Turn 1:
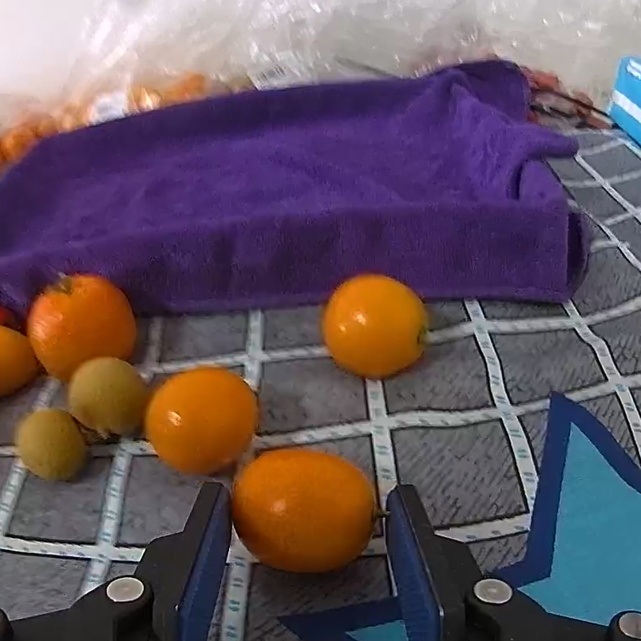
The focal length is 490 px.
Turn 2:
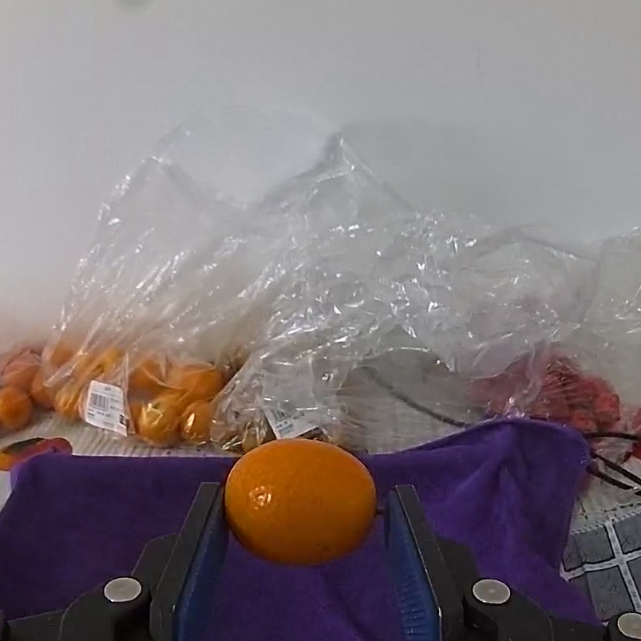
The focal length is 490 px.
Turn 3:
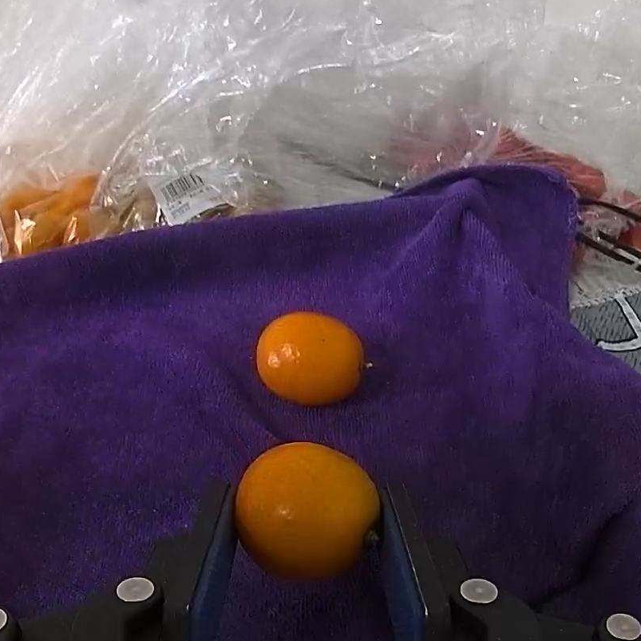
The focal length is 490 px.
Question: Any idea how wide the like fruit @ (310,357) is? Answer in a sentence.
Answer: To fit around the like fruit @ (310,357), the fingers should spread 3.8 cm.

